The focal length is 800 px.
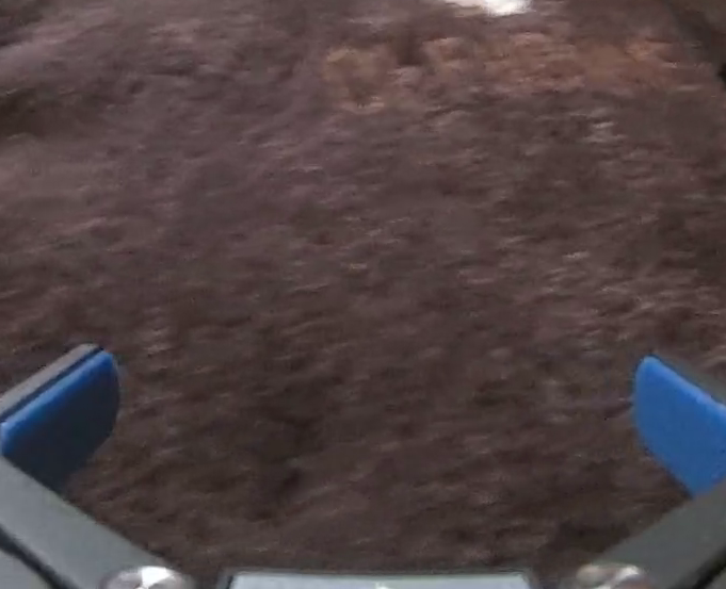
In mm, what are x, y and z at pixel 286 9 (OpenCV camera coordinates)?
(-28, -102, 273)

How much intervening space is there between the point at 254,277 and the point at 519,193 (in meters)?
0.086

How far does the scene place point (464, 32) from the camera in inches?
11.10

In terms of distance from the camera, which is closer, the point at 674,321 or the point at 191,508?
the point at 191,508

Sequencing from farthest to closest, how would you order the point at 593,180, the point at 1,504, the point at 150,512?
the point at 593,180, the point at 150,512, the point at 1,504

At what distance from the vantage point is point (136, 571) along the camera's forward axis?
7.0 centimetres

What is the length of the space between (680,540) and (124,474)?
0.421 ft

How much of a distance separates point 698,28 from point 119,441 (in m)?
0.289

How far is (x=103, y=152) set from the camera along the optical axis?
21.9 centimetres

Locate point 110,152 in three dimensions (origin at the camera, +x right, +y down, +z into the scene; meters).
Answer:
(-0.073, -0.039, 0.220)

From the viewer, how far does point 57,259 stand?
0.195m

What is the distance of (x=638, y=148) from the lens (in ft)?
0.845

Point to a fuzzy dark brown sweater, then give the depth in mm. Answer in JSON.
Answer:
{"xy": [388, 175], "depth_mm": 232}

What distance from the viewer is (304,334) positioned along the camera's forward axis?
19.6 cm

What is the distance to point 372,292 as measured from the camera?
0.676ft

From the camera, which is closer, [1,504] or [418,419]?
[1,504]

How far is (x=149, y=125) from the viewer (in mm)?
228

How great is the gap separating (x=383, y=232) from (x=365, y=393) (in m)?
0.051
